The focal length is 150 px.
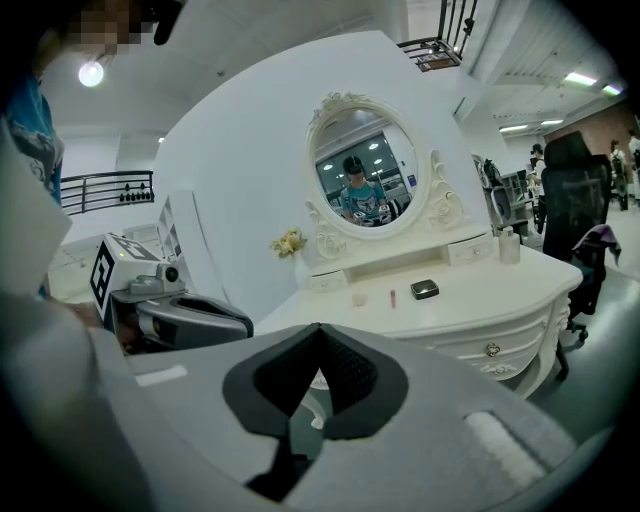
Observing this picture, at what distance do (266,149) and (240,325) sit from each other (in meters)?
0.973

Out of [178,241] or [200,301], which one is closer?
[200,301]

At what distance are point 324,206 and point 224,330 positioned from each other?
0.652 meters

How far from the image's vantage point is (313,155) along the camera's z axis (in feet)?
2.184

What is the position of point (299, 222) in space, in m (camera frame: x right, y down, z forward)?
(-0.105, -0.163, 0.796)

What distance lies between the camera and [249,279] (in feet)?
3.663

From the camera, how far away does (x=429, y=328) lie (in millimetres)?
242

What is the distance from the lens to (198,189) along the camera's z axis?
3.838 ft

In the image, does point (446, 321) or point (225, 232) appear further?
point (225, 232)

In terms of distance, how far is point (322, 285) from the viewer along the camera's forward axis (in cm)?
61.8

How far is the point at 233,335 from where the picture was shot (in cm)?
10.1

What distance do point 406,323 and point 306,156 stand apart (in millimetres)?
765

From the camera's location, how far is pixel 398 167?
55.3 centimetres

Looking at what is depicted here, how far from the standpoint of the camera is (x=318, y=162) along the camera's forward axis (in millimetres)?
681

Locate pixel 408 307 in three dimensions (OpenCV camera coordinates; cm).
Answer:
(22.3, 13.7, 33.1)

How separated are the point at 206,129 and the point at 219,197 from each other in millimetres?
754

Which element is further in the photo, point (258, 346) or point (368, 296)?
point (368, 296)
